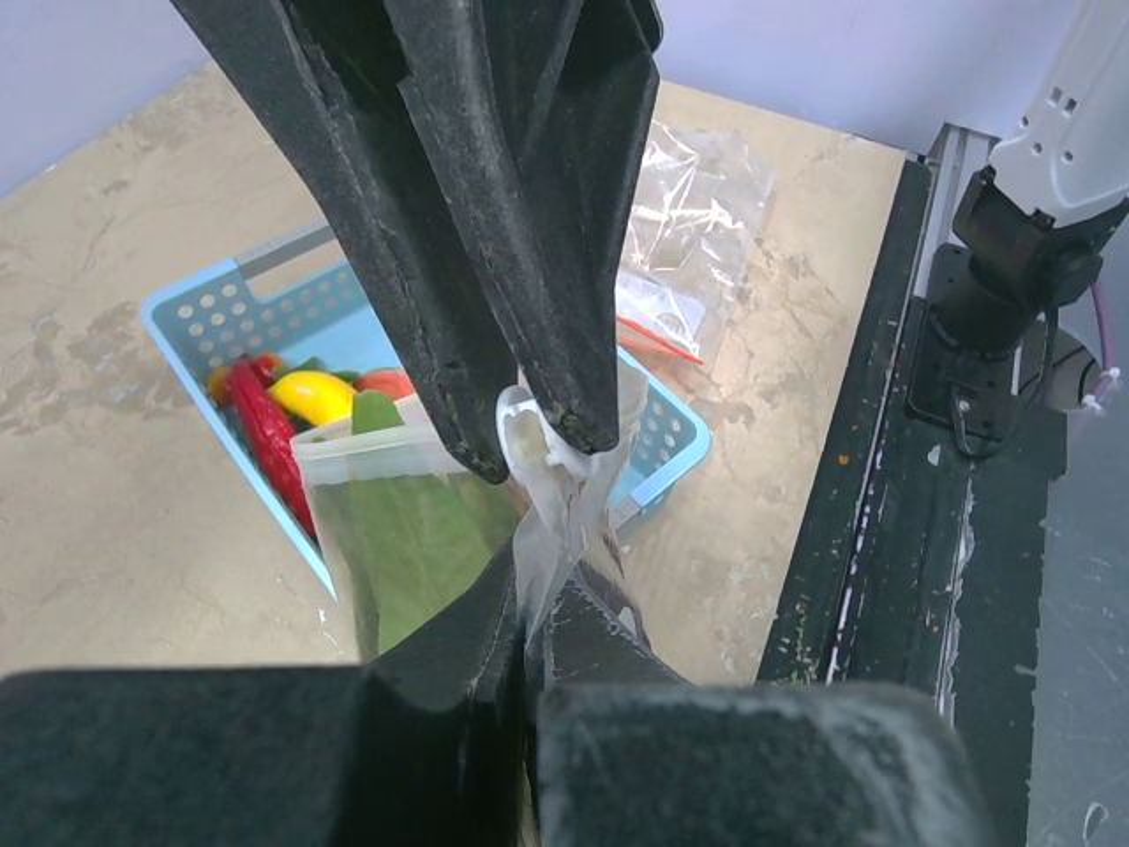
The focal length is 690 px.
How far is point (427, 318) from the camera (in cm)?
8.4
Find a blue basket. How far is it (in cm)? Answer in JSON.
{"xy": [205, 318], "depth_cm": 43.5}
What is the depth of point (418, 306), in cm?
8.4
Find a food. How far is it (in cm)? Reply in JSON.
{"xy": [314, 396], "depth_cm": 42.8}
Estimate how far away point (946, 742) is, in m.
0.031
